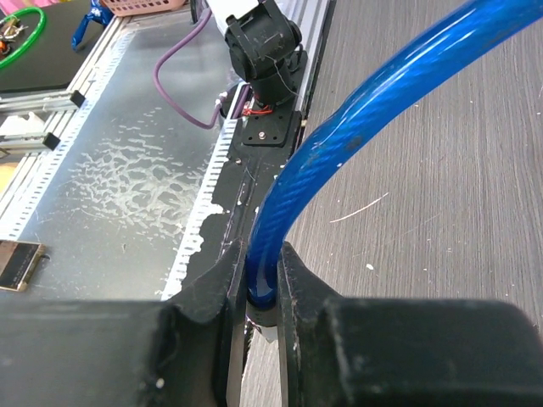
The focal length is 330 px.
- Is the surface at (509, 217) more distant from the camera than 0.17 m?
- yes
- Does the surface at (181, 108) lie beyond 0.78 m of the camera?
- no
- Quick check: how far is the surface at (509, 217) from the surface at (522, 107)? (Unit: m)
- 0.154 m
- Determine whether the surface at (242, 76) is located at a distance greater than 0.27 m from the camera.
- yes
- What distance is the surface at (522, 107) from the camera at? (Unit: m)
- 0.404 m
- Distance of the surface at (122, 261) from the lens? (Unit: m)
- 0.482 m
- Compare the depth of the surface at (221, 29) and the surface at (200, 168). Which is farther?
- the surface at (200, 168)
